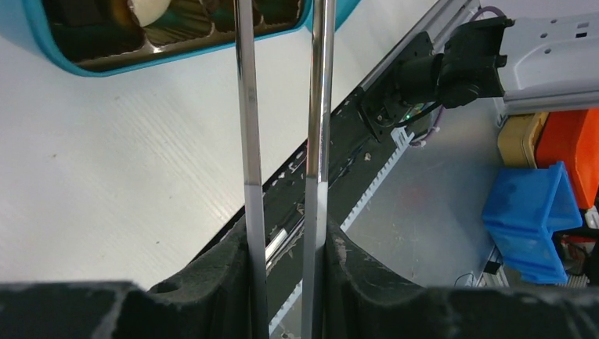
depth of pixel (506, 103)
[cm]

approx. 74.1 centimetres

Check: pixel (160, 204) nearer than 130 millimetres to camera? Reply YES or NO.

NO

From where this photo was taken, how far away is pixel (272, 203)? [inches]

approx. 14.7 inches

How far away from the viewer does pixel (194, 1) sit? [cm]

approx. 27.9 centimetres

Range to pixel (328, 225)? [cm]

approx. 12.1 centimetres

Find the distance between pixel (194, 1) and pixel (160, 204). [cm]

approx. 17.5 centimetres

